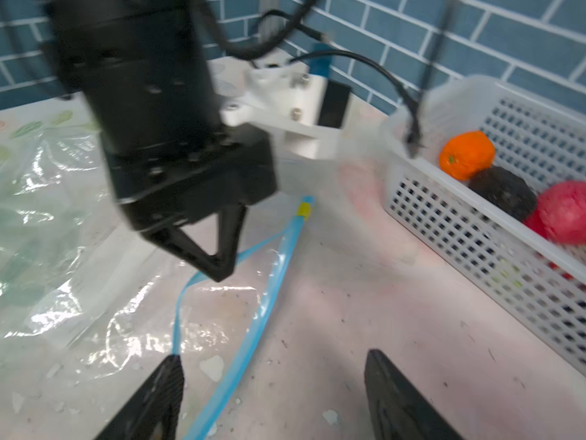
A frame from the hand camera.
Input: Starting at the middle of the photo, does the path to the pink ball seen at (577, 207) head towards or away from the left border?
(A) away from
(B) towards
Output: (A) away from
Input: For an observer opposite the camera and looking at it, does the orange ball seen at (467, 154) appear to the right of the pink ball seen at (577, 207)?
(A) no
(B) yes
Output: (B) yes
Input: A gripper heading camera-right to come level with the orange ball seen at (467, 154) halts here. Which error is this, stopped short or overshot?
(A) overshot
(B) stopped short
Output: (B) stopped short
